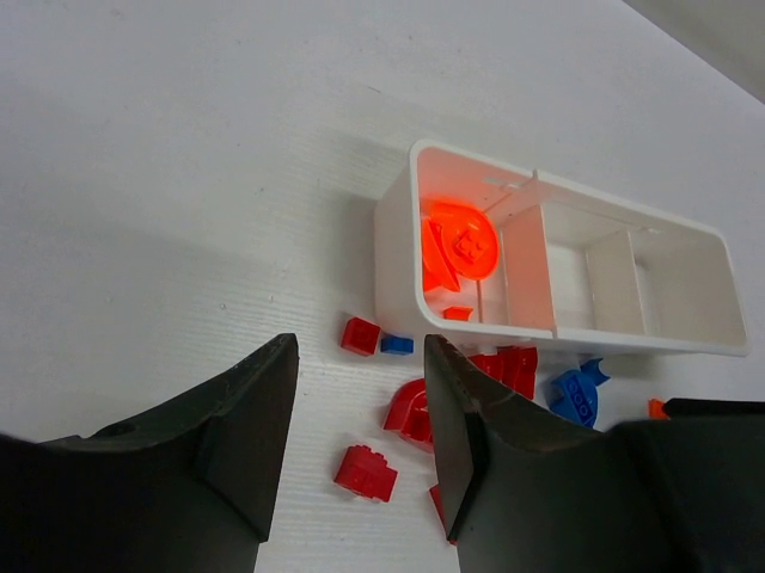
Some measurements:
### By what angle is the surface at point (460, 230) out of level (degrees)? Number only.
7

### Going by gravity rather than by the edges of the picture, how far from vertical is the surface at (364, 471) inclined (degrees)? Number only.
89

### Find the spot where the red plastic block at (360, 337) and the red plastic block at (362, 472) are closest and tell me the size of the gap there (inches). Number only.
2

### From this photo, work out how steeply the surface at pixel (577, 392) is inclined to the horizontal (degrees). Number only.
3

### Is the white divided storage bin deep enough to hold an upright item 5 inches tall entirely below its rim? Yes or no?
no

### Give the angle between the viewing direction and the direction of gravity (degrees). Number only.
32

